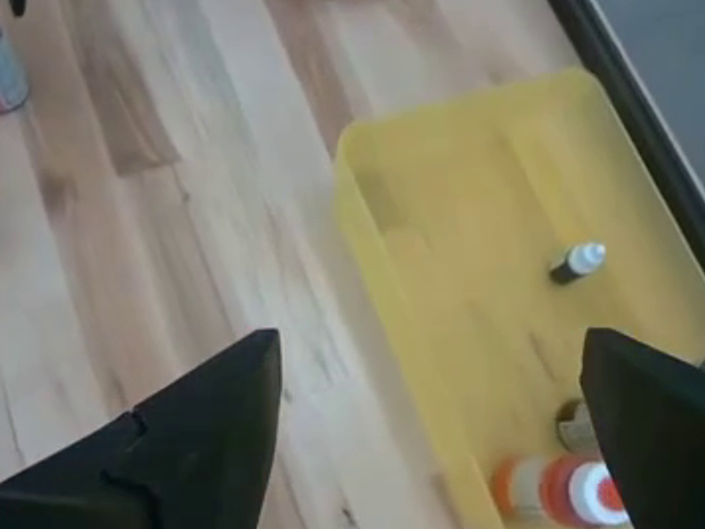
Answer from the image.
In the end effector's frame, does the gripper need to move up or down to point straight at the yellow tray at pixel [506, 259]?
down
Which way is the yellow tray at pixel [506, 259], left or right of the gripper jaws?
right
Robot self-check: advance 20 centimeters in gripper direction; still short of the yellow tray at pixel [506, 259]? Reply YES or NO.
YES
